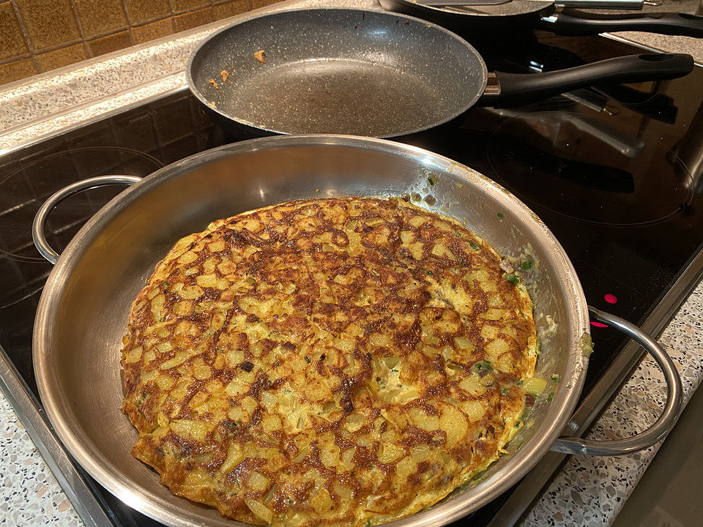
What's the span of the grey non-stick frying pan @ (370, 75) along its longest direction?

19.6 in.

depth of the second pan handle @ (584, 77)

23.2 in.

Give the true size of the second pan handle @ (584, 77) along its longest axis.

7.7 in.

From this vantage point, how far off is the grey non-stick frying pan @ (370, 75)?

26.3 in.

